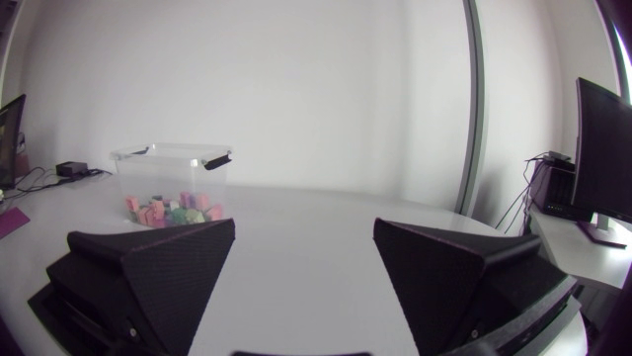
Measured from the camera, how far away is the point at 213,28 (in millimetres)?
688

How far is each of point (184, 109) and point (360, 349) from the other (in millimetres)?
887

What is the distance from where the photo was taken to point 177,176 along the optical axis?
0.369 metres

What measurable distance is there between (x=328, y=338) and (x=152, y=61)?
1054 mm

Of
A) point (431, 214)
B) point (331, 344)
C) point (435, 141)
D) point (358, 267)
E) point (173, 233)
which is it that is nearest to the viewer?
point (173, 233)

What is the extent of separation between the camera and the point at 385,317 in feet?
0.808

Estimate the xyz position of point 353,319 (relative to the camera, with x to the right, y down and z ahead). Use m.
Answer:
(0.062, 0.207, 0.248)

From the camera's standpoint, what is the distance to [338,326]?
236mm

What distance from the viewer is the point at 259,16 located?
68.6 centimetres

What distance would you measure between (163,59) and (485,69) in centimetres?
116.7

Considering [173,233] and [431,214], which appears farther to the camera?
[431,214]

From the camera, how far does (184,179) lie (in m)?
0.370

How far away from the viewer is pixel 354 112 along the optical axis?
771 millimetres

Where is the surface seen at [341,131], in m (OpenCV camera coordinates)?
(0.121, -0.126, 0.784)

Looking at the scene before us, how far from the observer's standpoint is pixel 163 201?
1.298 feet

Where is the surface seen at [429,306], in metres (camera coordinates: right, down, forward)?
(0.039, 0.045, 0.054)

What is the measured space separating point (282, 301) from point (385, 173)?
0.656 metres

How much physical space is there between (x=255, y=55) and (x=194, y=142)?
0.397 meters

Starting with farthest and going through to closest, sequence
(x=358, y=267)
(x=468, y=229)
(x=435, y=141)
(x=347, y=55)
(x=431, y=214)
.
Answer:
(x=435, y=141)
(x=347, y=55)
(x=431, y=214)
(x=468, y=229)
(x=358, y=267)

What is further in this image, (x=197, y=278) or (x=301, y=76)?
(x=301, y=76)

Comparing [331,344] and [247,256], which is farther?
[247,256]

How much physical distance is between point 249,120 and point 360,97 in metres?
0.405

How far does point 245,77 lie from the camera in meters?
0.736
